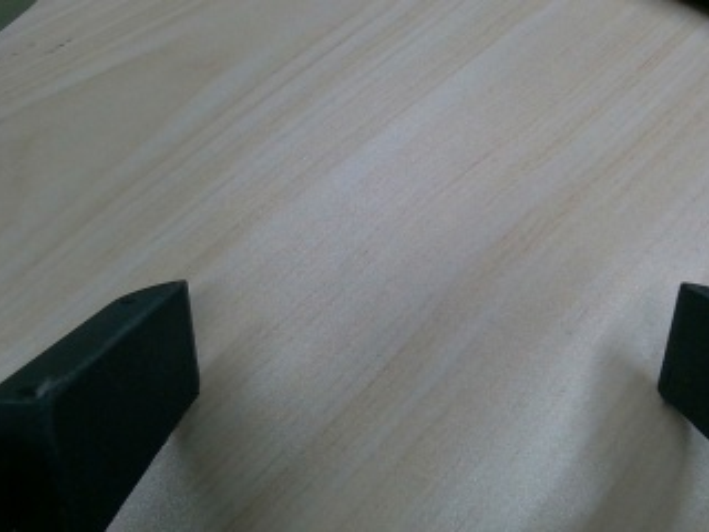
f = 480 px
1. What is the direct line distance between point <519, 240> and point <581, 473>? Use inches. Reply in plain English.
Point <519, 240> and point <581, 473> sit about 2.0 in from each other.
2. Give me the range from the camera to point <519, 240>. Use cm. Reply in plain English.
From the viewpoint of this photo, point <519, 240> is 11.0 cm away.
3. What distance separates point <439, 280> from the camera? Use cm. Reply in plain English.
The range from the camera to point <439, 280> is 10.6 cm.
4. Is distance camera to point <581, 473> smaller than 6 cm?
nope
